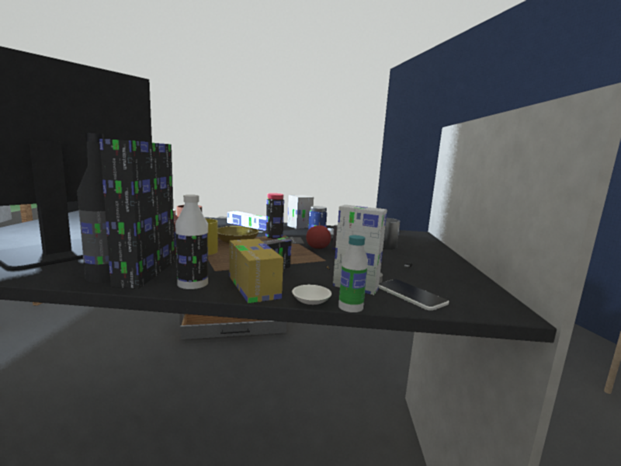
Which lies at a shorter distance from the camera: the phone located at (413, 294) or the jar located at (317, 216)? the phone
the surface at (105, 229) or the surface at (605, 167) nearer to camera the surface at (605, 167)
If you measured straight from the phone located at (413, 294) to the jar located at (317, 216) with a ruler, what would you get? 59.7 cm
